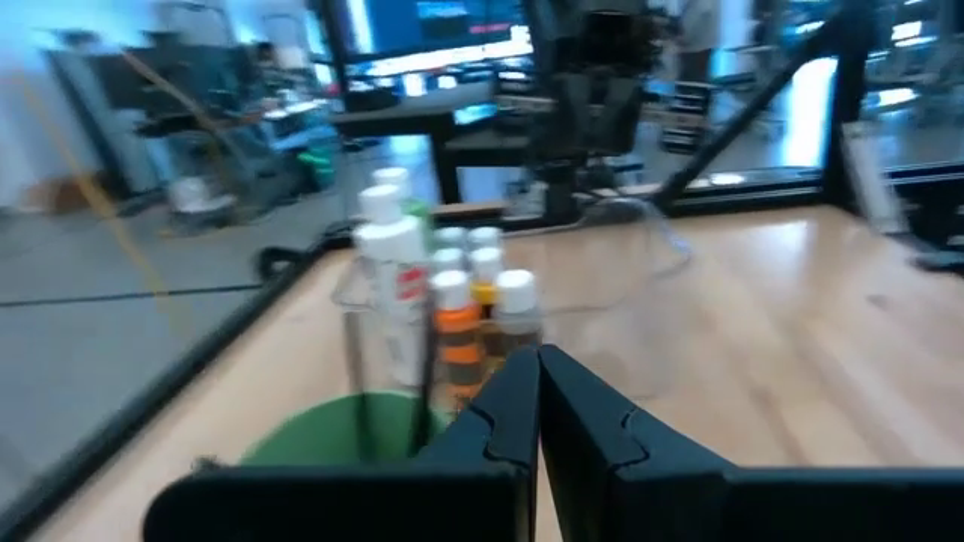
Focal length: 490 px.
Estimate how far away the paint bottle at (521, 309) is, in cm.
35.9
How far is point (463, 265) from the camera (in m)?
0.396
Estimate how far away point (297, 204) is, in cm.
462.8
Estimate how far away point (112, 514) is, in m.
0.337
